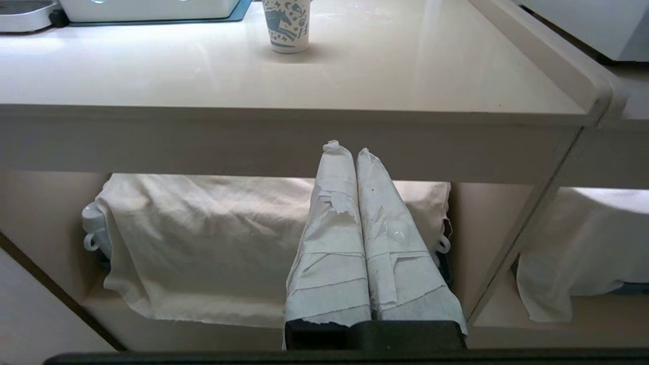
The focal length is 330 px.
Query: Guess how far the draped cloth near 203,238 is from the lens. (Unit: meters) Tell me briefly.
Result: It's about 0.681 meters away.
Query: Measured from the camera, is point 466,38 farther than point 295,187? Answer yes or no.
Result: No.
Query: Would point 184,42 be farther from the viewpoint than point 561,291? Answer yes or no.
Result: No.
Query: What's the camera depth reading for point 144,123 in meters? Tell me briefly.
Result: About 0.367 meters.
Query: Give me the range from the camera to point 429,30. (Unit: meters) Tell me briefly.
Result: Roughly 0.524 meters.
